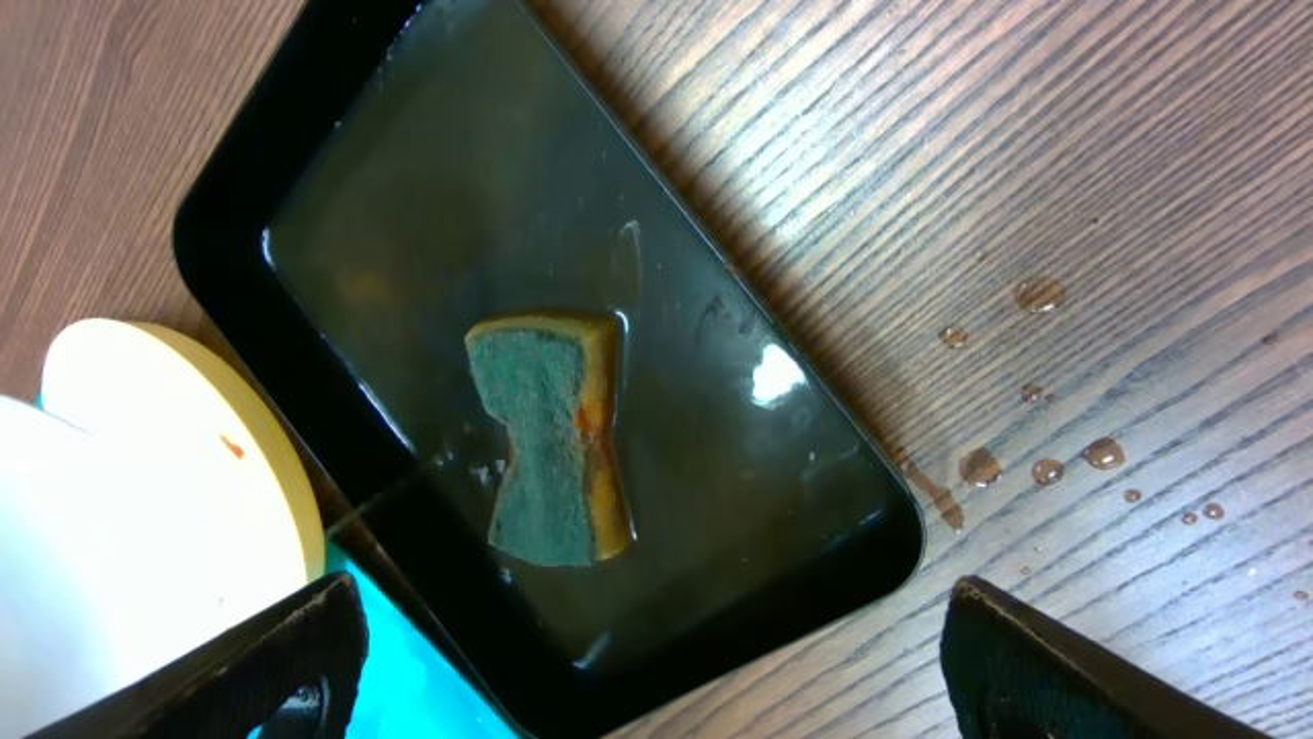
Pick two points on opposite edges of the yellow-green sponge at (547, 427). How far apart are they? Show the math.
Actual size ≈ 9.8 cm
Endpoints: (542, 315), (555, 566)
Size in the image = sqrt((555 - 542)^2 + (566 - 315)^2) = 251 px
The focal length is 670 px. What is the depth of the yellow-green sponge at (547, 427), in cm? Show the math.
Depth = focal length * actual size / size in the image = 670 * 9.8 / 251 = 26.2 cm
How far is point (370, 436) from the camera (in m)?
0.293
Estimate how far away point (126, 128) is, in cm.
32.0
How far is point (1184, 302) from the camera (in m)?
0.191
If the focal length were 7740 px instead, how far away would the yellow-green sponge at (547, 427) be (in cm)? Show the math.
Depth = focal length * actual size / size in the image = 7740 * 9.8 / 251 = 302.2 cm
